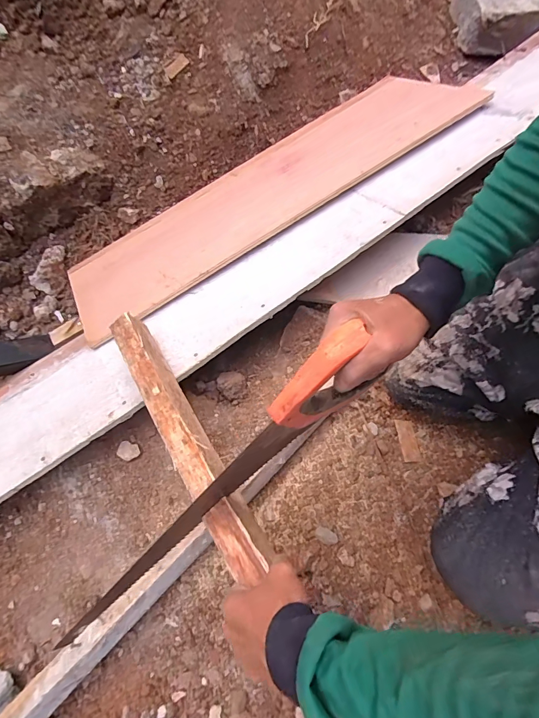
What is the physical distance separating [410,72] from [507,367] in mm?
920

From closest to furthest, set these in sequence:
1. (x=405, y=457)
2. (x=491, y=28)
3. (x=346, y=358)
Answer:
(x=346, y=358)
(x=405, y=457)
(x=491, y=28)

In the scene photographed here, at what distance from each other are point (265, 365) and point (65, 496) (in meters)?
0.396

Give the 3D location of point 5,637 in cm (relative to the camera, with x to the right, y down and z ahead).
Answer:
(-39.1, 41.3, 57.4)

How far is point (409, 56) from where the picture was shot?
1017 millimetres

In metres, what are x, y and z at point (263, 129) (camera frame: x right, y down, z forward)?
(-0.015, -0.566, 0.953)

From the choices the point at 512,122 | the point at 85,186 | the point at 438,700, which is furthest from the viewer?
the point at 85,186

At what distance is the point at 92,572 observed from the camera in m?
0.586

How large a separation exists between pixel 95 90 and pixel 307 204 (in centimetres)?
60.3

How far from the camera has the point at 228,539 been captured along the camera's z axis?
425 mm

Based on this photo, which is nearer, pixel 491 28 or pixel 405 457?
pixel 405 457

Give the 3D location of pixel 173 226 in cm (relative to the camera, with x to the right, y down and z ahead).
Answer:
(-21.2, -29.4, 85.9)

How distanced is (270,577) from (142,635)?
0.311 meters

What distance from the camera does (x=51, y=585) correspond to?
1.961 ft

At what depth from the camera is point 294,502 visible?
58.9cm

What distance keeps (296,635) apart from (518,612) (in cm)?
24.8

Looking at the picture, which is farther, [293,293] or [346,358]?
[293,293]

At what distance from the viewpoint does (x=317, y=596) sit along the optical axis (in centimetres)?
53.9

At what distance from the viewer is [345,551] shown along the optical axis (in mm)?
551

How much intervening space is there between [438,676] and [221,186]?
0.921 metres

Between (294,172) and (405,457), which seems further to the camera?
(294,172)

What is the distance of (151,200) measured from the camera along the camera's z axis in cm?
92.5

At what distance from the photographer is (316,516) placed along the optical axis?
0.577 m
